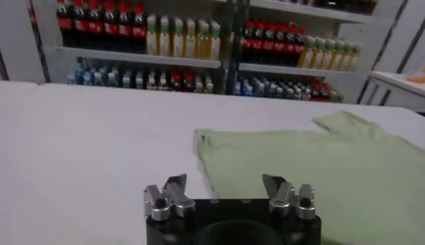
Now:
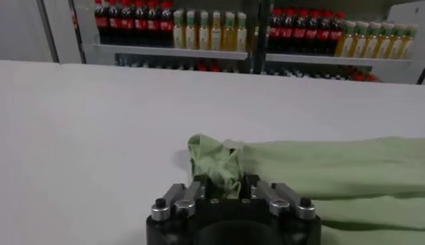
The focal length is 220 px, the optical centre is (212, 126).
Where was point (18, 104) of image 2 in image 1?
[15, 143]
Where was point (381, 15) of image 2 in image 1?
[333, 31]
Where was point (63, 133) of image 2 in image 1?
[83, 180]
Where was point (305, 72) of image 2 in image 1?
[272, 79]
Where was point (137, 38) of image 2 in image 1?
[107, 42]
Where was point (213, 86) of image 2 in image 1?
[210, 112]
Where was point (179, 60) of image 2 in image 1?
[151, 65]
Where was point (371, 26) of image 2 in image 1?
[327, 43]
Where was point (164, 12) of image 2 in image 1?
[136, 18]
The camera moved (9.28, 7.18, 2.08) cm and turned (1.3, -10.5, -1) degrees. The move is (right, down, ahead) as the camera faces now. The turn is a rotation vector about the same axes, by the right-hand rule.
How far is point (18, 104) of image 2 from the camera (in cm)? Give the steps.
Same point in image 1: (15, 143)
Lens distortion: small
With the camera's turn undone = (15, 143) rotated by (-1.3, 10.5, 1) degrees = (78, 143)
Parallax in x = 78 - 18 = 60 px
Pixels from centre = 78 - 212 = -134 px
Depth = (focal length × move right - pixels from centre × move ahead) / parallax = (220 × 9.28 - (-134) × 2.08) / 60 = (2041.6 - (-278.72)) / 60 = 2320.32 / 60 = 38.7 cm
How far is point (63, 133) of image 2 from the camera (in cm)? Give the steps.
Same point in image 1: (83, 180)
Lens distortion: small
With the camera's turn undone = (83, 180) rotated by (-1.3, 10.5, 1) degrees = (131, 179)
Parallax in x = 131 - 63 = 68 px
Pixels from centre = 131 - 212 = -81 px
Depth = (focal length × move right - pixels from centre × move ahead) / parallax = (220 × 9.28 - (-81) × 2.08) / 68 = (2041.6 - (-168.48)) / 68 = 2210.08 / 68 = 32.5 cm
